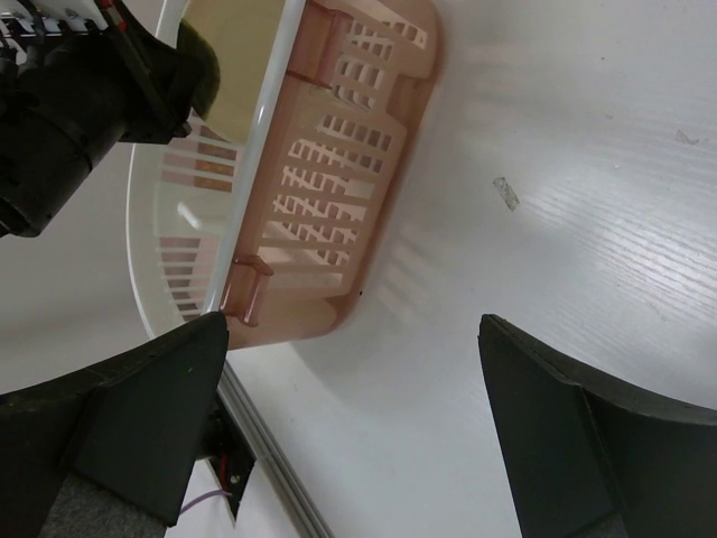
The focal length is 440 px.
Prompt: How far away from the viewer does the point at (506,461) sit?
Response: 120 millimeters

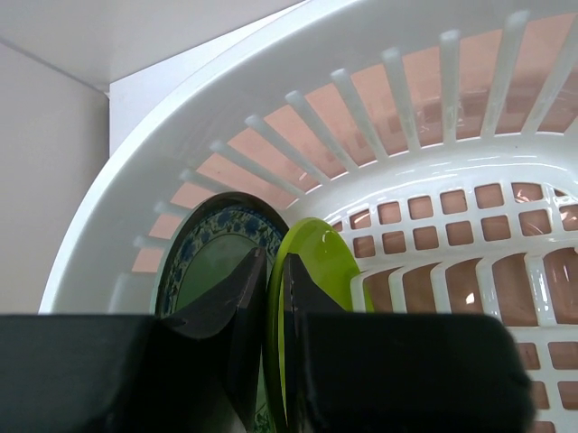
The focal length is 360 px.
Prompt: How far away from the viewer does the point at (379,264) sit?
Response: 258 millimeters

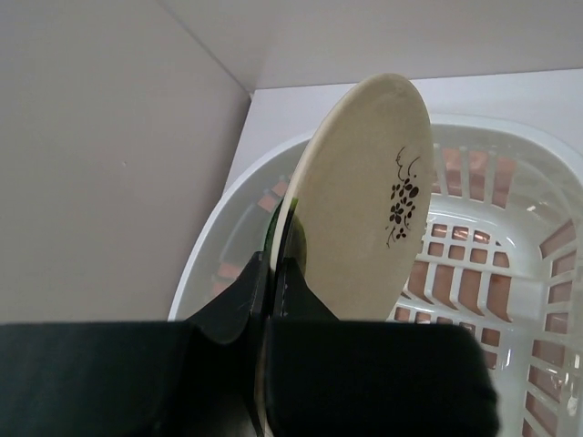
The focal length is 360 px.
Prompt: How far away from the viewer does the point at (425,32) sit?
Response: 403 millimeters

